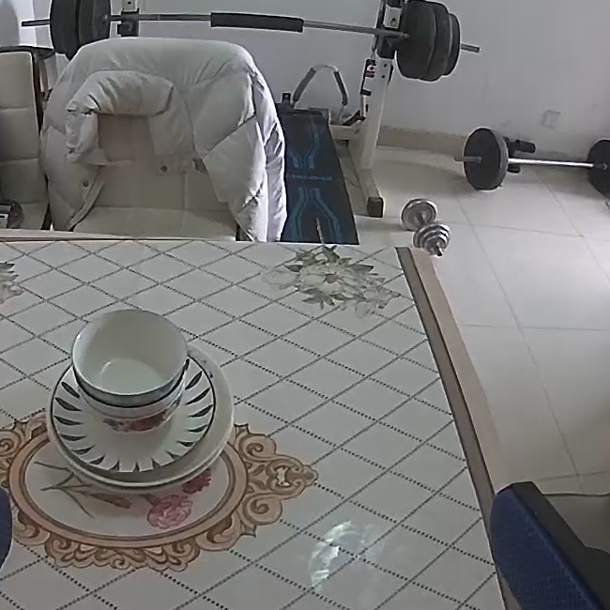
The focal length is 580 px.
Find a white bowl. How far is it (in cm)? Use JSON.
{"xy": [129, 357], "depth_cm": 61.5}
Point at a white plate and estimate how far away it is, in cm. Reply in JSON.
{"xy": [109, 450], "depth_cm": 58.8}
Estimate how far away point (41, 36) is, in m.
2.150
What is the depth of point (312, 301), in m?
0.804
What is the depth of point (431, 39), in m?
1.824
